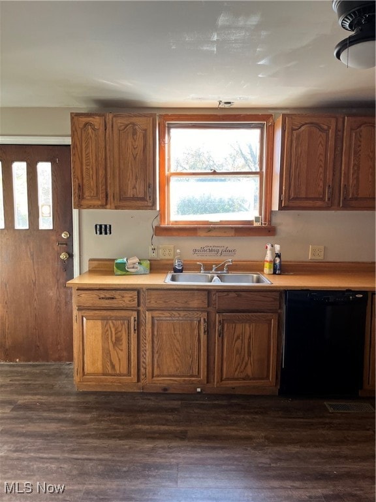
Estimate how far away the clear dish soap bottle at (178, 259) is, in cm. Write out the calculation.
Edges: (178, 249), (178, 273)
Actual size ≈ 21.0 cm
Size in the image = 273 − 249 = 24 px
Focal length ≈ 300 px
Depth = focal length × actual size / size in the image = 300 × 21.0 / 24 = 262.5 cm
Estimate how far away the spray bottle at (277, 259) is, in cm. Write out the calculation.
Edges: (277, 244), (277, 274)
Actual size ≈ 26.7 cm
Size in the image = 274 − 244 = 30 px
Depth = focal length × actual size / size in the image = 300 × 26.7 / 30 = 267.0 cm
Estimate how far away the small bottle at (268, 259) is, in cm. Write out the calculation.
Edges: (269, 243), (268, 274)
Actual size ≈ 27.1 cm
Size in the image = √((269 − 268)² + (274 − 243)²) = 31 px
Depth = focal length × actual size / size in the image = 300 × 27.1 / 31 = 262.3 cm
